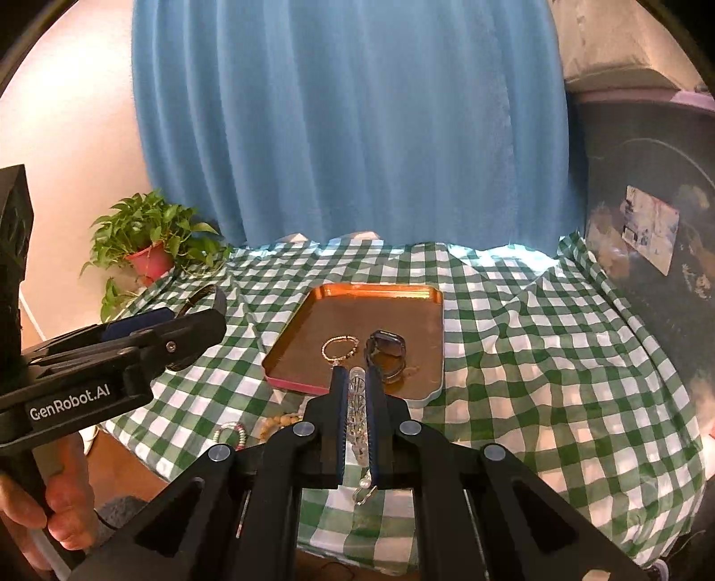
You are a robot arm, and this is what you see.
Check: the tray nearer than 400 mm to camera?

no

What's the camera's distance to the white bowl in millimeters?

no white bowl in view

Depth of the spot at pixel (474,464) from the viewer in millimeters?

64

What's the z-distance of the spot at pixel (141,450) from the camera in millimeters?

255

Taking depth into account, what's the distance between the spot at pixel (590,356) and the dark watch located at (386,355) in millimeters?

325

